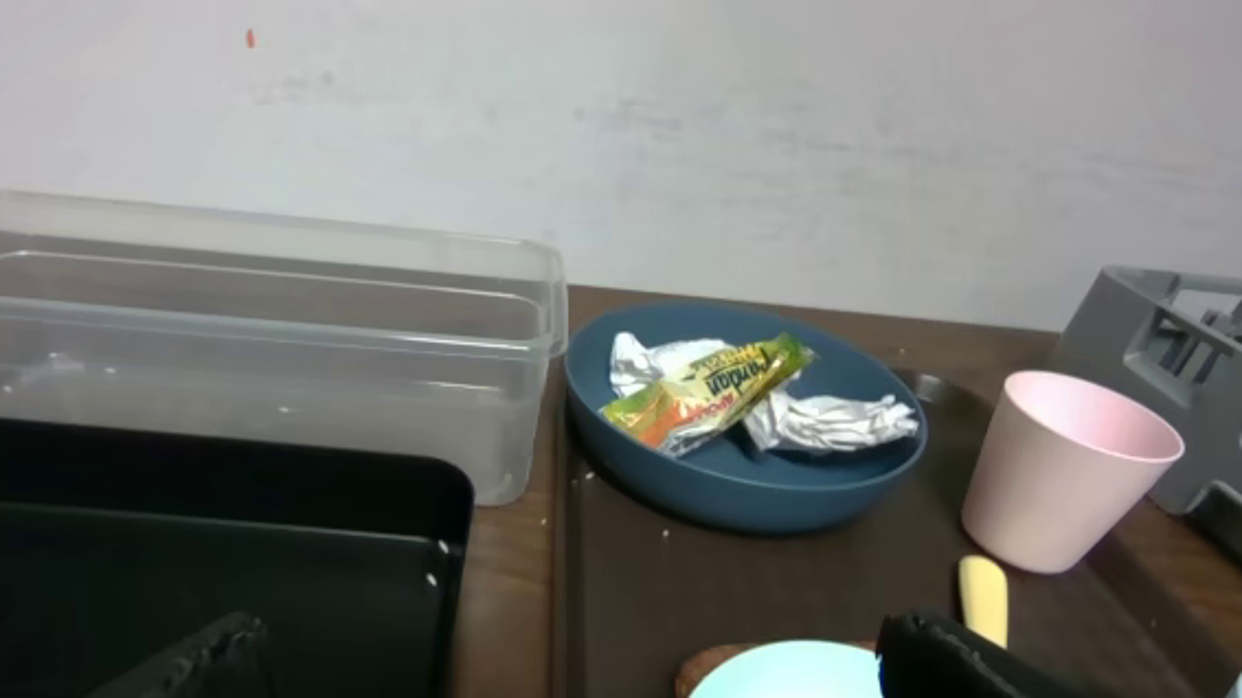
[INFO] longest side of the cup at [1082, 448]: 99 mm
